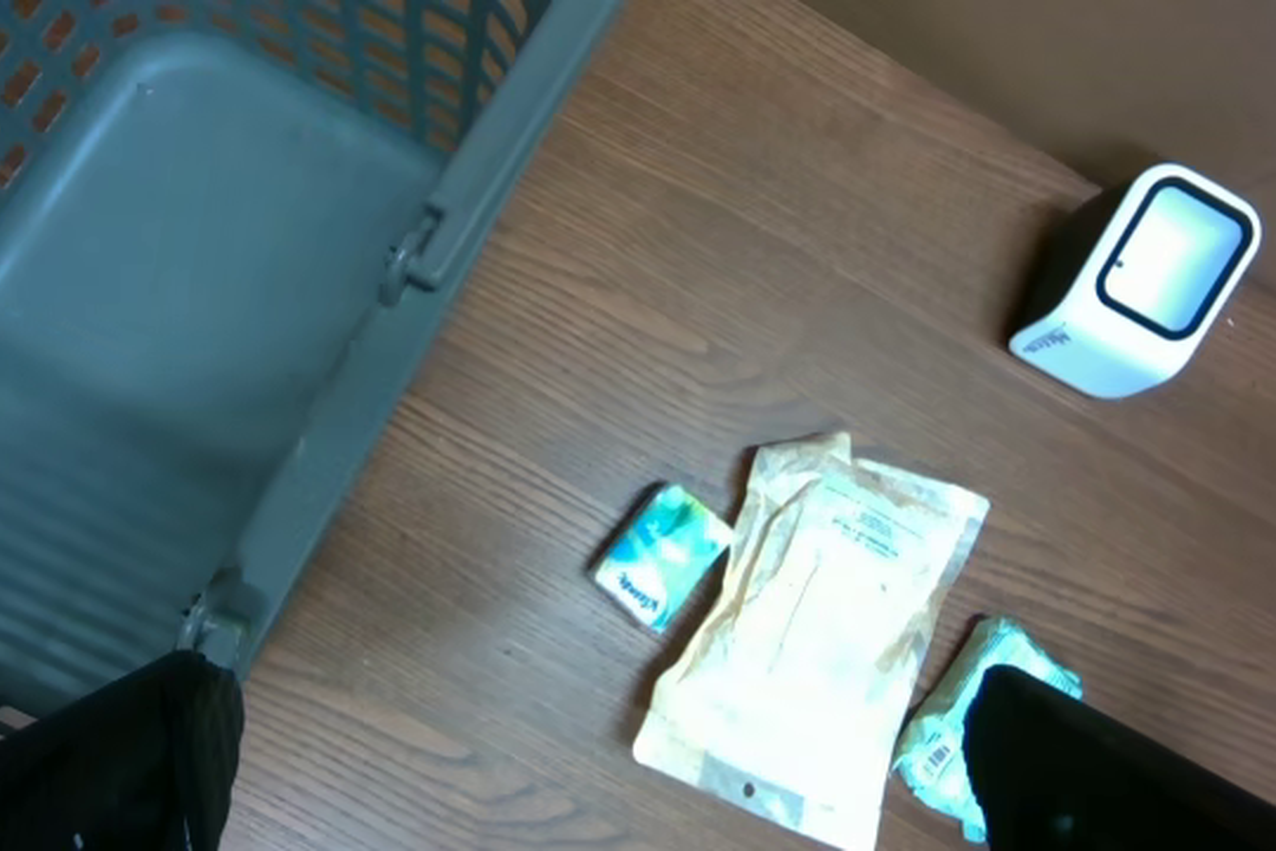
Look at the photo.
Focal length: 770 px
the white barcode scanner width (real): 8.7 centimetres.
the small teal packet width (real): 7.4 centimetres.
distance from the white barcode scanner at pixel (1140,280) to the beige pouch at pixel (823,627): 28.6 centimetres.
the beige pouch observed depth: 44.0 centimetres.
